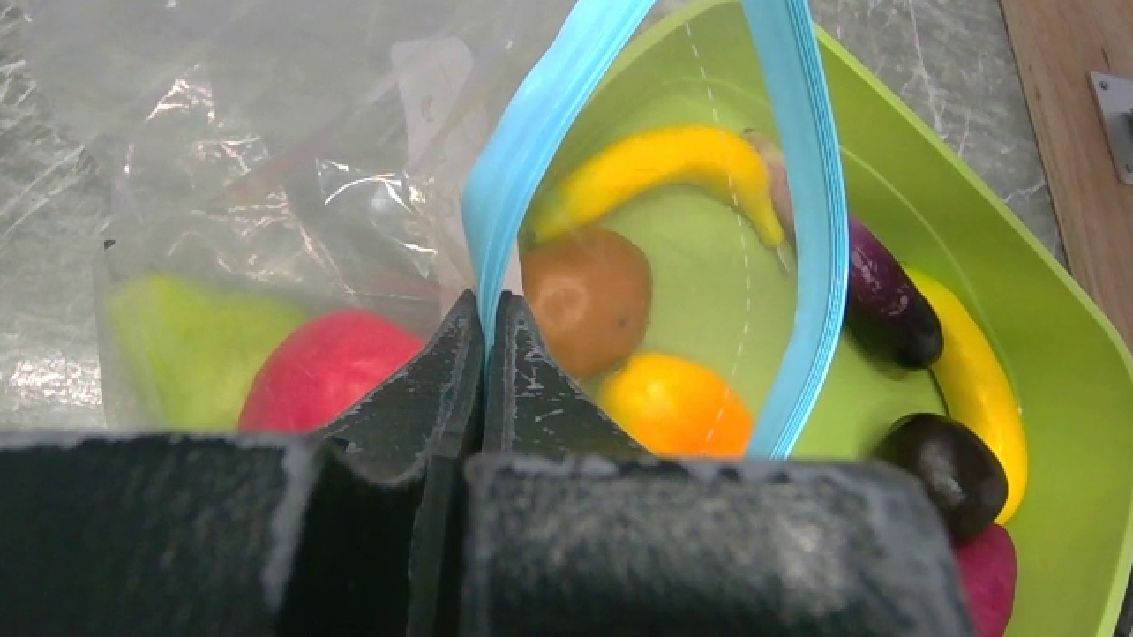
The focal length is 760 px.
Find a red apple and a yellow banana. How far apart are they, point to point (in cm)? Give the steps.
Red apple: at (348, 346), depth ≈ 23.3 cm
Yellow banana: at (971, 380), depth ≈ 44.4 cm
Gap in the image plane ≈ 32.0 cm
Depth gap = 44.4 - 23.3 = 21.1 cm
Straight-line distance = √(gap in the image plane² + depth gap²) = √(32.0² + 21.1²) = 38.3 cm
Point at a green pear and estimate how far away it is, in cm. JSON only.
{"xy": [198, 336], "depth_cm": 31.0}
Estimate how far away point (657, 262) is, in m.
0.426
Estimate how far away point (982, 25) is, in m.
0.618
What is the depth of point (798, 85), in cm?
16.7
